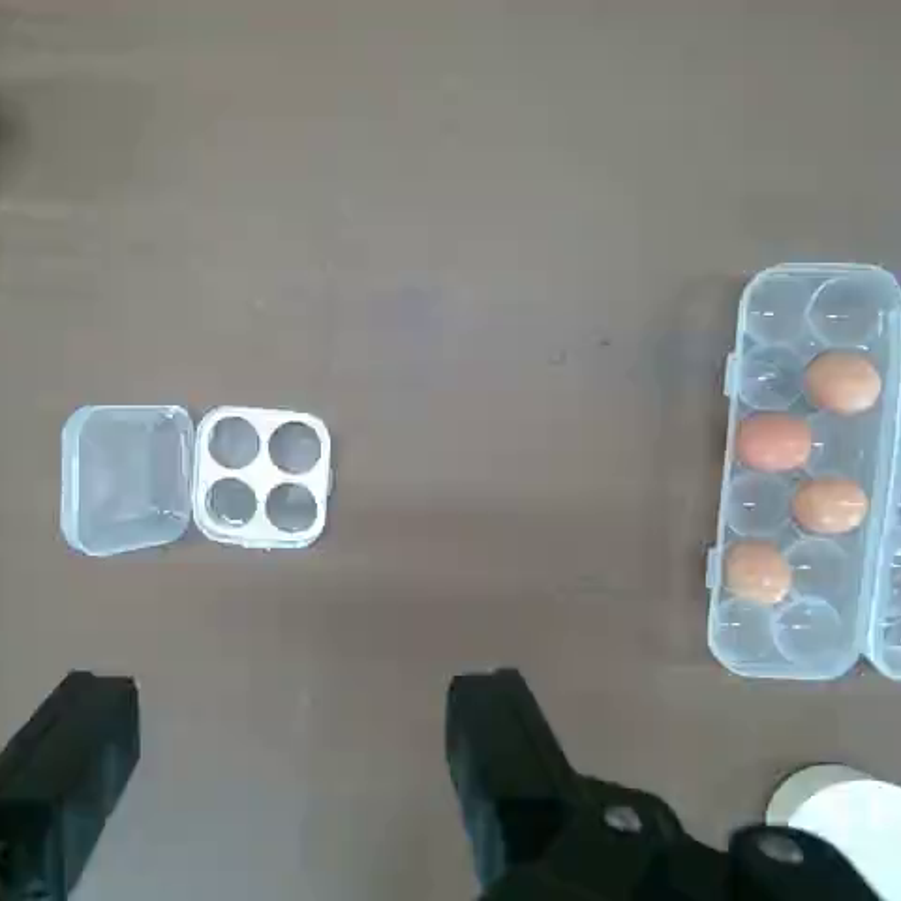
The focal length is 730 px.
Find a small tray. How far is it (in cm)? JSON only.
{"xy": [265, 479], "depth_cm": 55.1}
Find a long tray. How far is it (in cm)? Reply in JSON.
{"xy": [793, 472], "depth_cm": 53.3}
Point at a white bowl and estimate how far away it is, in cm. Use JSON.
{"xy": [864, 826], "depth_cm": 53.8}
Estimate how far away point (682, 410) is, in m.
0.556
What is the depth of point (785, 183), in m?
0.533
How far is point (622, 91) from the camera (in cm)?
53.2
